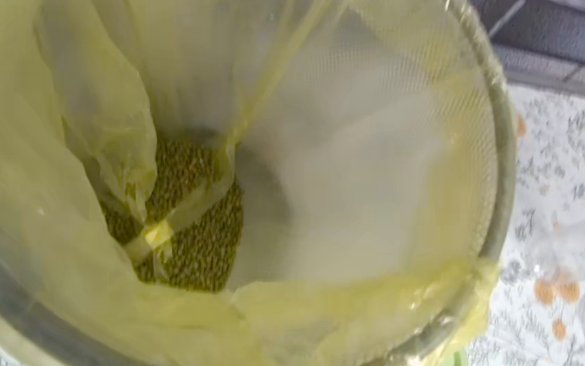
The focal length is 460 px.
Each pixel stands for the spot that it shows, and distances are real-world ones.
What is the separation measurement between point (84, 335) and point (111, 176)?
0.226 metres

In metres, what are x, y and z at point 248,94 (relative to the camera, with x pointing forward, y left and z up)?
(0.368, 0.033, 0.067)

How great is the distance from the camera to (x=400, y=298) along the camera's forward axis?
169 millimetres

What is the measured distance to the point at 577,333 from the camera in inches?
20.51

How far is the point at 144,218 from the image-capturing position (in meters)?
0.382

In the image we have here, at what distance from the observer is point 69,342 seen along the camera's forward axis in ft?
0.420

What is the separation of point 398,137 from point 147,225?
0.703 feet

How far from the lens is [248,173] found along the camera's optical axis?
1.447 feet

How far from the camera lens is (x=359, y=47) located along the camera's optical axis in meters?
0.280

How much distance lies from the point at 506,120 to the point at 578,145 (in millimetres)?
541

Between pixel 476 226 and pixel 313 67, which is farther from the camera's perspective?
pixel 313 67

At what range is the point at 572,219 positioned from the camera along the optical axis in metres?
0.585

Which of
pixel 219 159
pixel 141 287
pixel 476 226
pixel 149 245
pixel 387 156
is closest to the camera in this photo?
pixel 141 287

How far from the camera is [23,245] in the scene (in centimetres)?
13.3

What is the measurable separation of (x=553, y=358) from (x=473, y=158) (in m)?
0.385

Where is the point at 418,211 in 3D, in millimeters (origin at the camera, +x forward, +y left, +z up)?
(265, -74, -15)

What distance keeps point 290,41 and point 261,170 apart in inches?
6.07

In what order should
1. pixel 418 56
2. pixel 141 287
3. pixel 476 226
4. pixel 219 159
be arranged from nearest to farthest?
pixel 141 287 → pixel 476 226 → pixel 418 56 → pixel 219 159

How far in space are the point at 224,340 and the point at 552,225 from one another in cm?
54.6

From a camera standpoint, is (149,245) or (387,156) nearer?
(387,156)

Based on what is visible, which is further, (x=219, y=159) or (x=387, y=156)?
(x=219, y=159)

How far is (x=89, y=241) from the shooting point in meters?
0.150

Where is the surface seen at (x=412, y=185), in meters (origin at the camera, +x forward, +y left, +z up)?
(0.274, -0.073, -0.001)
